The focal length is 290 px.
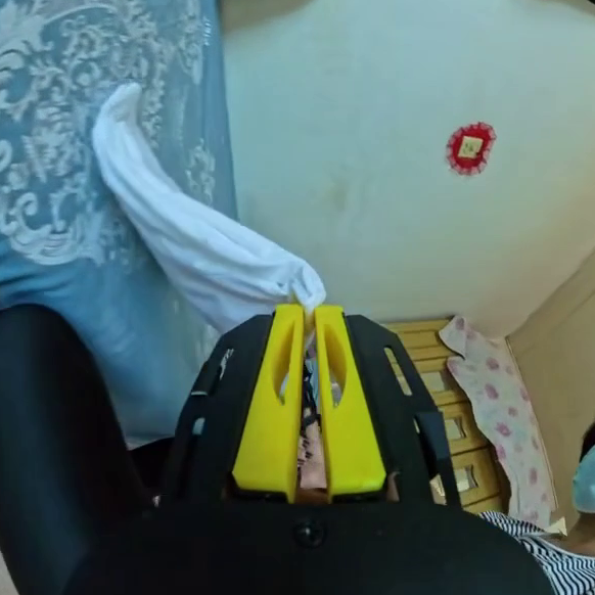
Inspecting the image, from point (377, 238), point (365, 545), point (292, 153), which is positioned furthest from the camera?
point (377, 238)

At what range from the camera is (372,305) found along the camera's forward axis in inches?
90.16

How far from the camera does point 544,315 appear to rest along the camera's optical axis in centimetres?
250.0

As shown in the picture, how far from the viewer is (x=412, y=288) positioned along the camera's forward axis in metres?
2.145

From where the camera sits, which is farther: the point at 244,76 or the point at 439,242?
the point at 439,242

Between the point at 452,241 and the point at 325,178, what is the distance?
39.10 inches

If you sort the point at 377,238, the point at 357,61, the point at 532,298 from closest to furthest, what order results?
the point at 357,61 < the point at 377,238 < the point at 532,298

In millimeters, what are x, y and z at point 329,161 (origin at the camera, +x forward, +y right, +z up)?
(1292, 150, 658)

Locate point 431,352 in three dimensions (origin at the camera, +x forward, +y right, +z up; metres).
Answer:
(2.272, 1.159, -0.460)

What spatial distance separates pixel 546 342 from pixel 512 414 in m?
1.290

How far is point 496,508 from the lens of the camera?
1.447m

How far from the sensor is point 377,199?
1487 millimetres

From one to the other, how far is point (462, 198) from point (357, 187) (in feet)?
2.142

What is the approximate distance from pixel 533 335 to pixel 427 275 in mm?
1988

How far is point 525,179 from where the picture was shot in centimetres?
131.3

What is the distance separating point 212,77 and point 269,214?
813 millimetres

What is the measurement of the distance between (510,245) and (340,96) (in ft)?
5.420

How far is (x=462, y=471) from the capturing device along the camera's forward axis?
1682 mm

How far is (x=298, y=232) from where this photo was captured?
64.81 inches

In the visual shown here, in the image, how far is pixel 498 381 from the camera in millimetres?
2032

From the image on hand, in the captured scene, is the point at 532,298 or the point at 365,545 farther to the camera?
the point at 532,298

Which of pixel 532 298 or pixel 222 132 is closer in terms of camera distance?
pixel 222 132

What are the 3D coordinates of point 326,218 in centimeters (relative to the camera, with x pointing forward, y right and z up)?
(157.5, 16.2, 44.7)
